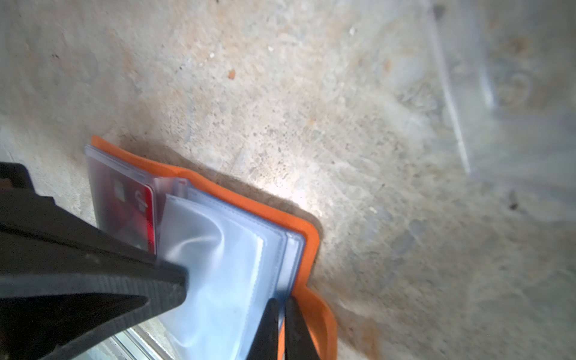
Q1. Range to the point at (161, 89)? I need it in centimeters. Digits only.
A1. 10.2

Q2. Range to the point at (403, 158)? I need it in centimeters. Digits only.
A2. 6.5

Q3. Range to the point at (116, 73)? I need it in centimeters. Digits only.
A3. 11.3

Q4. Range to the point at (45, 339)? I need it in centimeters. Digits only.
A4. 8.2

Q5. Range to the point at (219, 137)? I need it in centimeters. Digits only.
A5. 9.4

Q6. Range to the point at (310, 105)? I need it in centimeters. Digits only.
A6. 7.3

